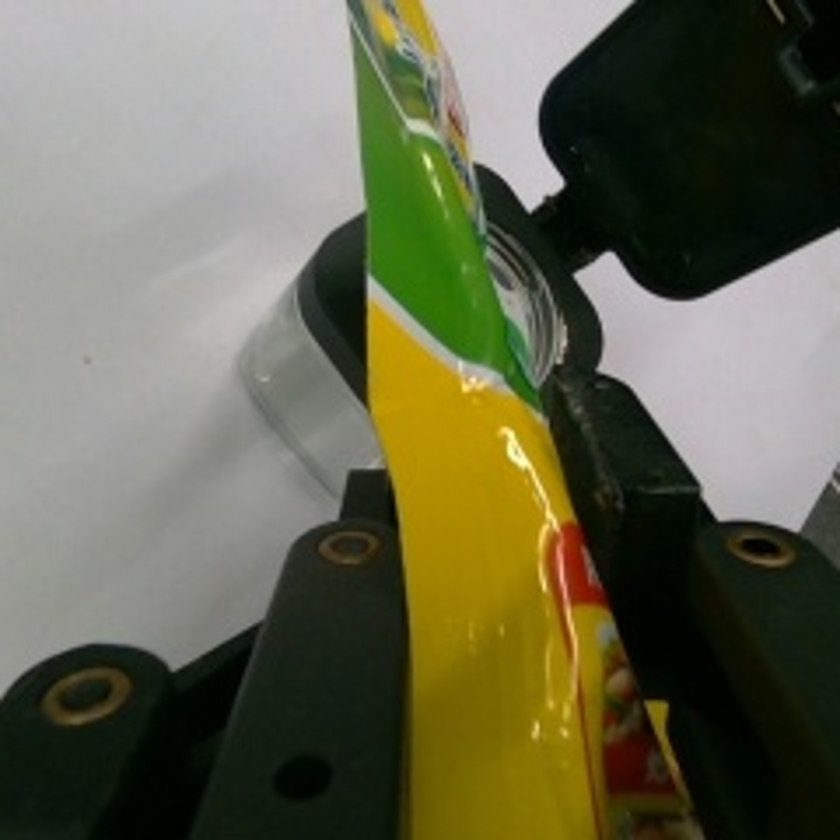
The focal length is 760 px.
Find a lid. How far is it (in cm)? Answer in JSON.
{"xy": [715, 148], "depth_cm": 18.8}
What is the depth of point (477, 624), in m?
0.073
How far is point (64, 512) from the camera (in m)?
0.225
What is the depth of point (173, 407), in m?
0.245
